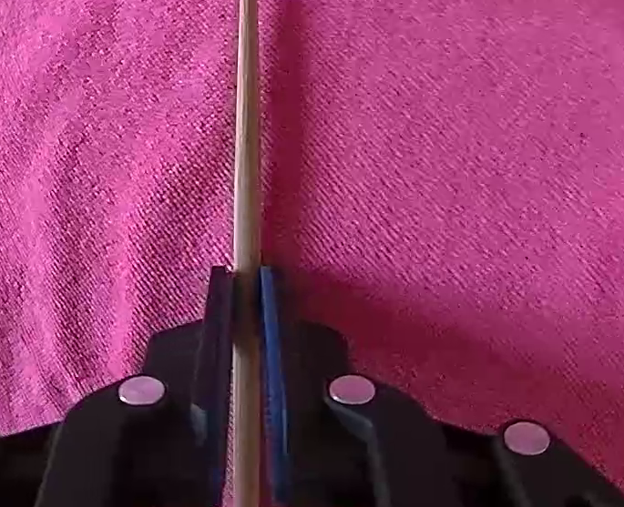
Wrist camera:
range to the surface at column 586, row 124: 11.1 cm
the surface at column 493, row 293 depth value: 11.8 cm
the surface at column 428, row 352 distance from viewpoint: 12.1 cm
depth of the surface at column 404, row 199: 12.2 cm
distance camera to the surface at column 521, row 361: 11.6 cm
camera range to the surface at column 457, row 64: 11.8 cm
